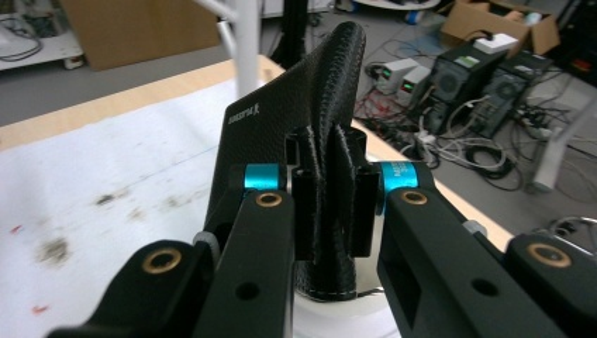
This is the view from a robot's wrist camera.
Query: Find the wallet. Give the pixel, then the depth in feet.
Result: (310,134), 0.4 feet
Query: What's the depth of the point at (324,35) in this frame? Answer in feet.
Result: 7.4 feet
